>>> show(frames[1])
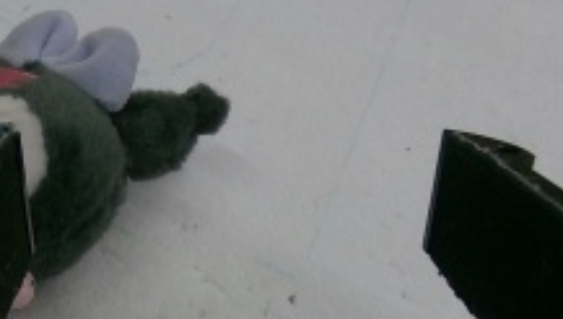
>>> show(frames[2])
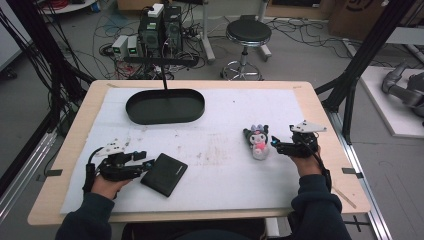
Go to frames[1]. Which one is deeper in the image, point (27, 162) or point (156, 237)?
point (156, 237)
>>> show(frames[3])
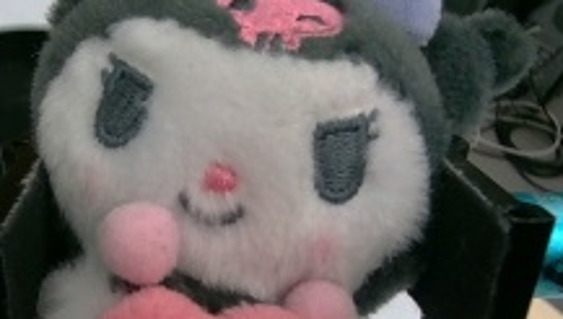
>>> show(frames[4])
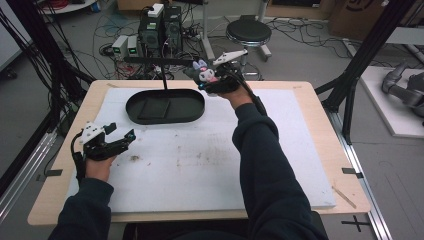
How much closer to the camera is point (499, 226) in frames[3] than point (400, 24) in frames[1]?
20.9 cm
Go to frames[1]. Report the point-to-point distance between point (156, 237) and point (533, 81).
19.9 cm
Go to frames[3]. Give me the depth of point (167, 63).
7.8 cm
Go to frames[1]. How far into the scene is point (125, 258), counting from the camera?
16.7 cm
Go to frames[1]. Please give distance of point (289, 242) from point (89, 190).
7.7 cm
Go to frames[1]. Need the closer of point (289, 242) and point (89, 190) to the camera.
point (89, 190)
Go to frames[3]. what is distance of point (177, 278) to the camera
7.7 cm
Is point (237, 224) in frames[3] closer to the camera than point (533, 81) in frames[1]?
yes
